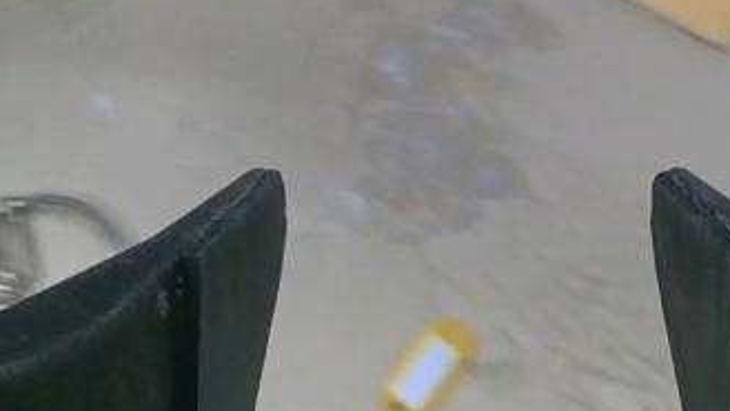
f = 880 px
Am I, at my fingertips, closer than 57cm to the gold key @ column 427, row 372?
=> yep
